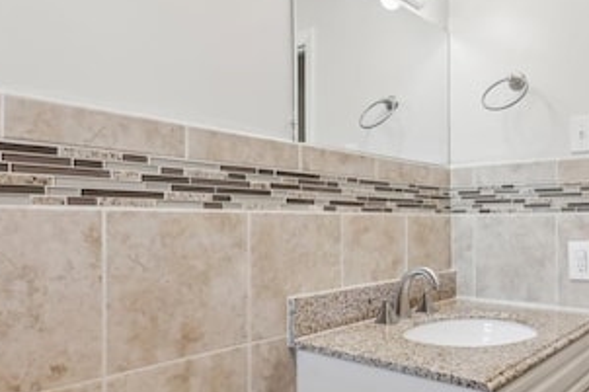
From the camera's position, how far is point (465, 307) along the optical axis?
5.30ft

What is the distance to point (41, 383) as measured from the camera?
0.95 meters

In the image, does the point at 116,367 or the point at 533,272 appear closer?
the point at 116,367

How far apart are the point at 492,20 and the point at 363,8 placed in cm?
49

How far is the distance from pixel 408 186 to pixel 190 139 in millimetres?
748

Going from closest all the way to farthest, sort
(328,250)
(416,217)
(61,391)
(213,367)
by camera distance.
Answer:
1. (61,391)
2. (213,367)
3. (328,250)
4. (416,217)

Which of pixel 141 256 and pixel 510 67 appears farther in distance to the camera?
pixel 510 67

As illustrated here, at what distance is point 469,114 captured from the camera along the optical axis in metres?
1.76

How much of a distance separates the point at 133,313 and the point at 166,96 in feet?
1.43

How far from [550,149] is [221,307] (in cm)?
111

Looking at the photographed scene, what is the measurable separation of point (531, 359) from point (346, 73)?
938mm

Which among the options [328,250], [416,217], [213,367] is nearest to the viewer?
[213,367]

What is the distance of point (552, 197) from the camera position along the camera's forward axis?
58.9 inches

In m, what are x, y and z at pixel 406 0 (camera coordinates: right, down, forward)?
(0.38, -0.64, 1.69)

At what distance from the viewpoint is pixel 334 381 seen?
116 centimetres

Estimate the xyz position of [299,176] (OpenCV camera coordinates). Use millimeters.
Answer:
(28, -45, 1325)

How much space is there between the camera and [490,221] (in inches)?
65.4

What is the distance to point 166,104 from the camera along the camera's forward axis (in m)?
1.14

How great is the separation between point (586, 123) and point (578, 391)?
2.61ft

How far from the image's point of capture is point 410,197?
162 centimetres

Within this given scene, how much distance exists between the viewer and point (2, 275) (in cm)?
93

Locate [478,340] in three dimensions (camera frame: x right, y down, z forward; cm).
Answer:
(55, 43, 141)

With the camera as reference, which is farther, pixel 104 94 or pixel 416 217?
pixel 416 217
